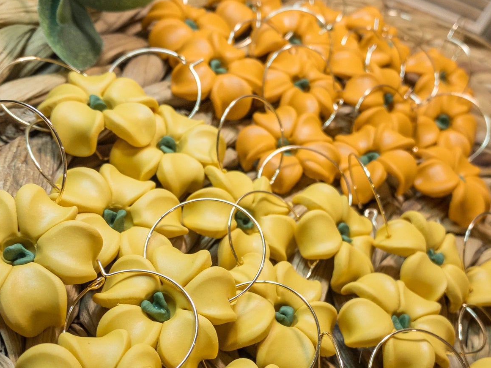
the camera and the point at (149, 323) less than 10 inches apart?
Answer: Yes
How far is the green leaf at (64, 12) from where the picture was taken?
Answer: 8.2 inches
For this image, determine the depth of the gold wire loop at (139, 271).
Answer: 6.9 inches
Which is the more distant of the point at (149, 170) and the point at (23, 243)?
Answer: The point at (149, 170)
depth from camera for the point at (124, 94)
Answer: 8.1 inches
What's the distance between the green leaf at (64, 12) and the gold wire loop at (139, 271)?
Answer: 2.8 inches
